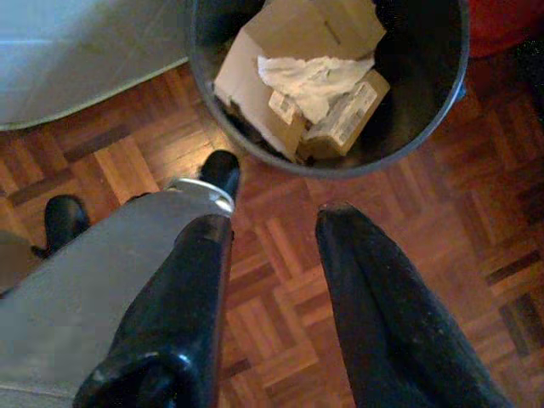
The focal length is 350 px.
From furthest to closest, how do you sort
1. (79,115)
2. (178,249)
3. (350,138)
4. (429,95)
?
(79,115), (350,138), (429,95), (178,249)

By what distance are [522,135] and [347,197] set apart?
1.223ft

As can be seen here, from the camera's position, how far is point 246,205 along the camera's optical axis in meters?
0.666

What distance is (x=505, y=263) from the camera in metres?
0.706

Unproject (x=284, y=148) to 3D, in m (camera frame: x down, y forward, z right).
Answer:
(-0.072, 0.476, 0.021)

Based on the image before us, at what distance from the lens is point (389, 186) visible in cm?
67.6

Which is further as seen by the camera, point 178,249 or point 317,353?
point 317,353

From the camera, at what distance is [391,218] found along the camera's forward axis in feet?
2.241

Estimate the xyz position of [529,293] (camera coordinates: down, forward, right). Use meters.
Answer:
(0.195, 0.715, 0.547)

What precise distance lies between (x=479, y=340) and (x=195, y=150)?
70.7 centimetres

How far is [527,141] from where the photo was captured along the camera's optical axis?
0.680 m

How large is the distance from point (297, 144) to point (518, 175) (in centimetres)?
49.7

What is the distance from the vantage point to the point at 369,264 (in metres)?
0.067

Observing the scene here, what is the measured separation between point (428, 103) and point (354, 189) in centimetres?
30.6

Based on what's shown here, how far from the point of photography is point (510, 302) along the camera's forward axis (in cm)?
71.6

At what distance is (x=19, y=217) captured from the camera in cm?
65.0

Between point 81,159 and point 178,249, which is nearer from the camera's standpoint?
point 178,249

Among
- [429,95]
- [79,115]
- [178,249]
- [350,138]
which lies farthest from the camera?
[79,115]

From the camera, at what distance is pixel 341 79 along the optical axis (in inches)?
19.10

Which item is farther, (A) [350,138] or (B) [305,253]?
(B) [305,253]

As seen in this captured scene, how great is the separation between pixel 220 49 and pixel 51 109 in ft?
1.026

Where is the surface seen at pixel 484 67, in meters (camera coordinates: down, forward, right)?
(-0.256, 0.658, 0.417)

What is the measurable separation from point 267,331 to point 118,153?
448mm
